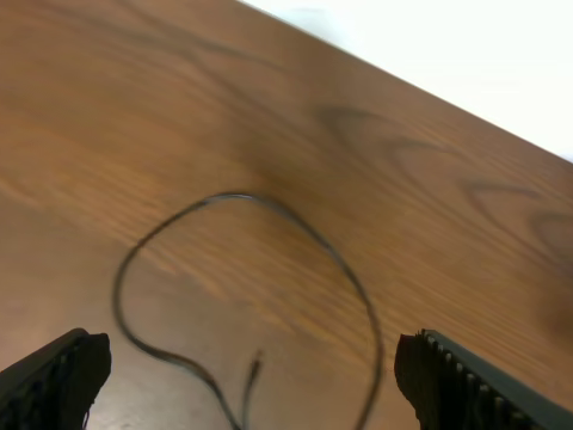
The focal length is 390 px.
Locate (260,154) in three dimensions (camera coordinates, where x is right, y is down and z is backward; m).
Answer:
(-0.031, -0.070, -0.453)

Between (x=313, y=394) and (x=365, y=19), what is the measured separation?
0.42m

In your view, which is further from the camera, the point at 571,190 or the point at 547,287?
the point at 571,190

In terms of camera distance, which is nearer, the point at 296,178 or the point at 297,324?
the point at 297,324

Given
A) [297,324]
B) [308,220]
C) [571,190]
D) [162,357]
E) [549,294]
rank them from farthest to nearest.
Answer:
1. [571,190]
2. [549,294]
3. [308,220]
4. [297,324]
5. [162,357]

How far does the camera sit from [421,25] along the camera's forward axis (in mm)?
442

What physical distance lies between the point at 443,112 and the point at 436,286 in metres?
0.23

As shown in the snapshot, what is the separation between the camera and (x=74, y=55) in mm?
442

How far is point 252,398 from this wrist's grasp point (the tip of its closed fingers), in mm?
324

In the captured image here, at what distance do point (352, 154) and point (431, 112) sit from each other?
128 millimetres

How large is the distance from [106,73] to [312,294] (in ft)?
1.15

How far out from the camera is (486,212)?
491 millimetres

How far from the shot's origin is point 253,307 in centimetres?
40.5

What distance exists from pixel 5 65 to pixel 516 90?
1.954 feet

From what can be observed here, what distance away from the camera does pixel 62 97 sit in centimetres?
42.5

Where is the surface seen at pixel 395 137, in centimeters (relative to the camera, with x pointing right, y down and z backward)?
(13.5, -9.6, -49.5)

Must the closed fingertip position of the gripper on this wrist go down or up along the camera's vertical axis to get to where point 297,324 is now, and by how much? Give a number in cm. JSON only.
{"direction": "down", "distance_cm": 8.1}

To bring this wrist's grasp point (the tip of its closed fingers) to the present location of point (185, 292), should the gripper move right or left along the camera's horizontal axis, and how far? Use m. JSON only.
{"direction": "left", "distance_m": 0.096}

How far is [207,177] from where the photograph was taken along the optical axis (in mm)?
433

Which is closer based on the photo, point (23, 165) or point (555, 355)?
point (23, 165)

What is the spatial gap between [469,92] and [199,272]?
0.40 meters

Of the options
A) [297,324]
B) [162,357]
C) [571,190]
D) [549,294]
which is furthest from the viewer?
[571,190]

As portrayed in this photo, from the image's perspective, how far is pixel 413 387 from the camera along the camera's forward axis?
9.8 cm

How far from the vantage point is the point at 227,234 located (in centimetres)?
42.0

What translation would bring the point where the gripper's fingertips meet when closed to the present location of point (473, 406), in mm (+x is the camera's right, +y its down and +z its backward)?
(43, 2, 21)

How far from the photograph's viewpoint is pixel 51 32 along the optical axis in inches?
17.49

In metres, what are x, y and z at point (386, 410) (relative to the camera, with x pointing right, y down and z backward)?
(0.101, 0.200, -0.405)
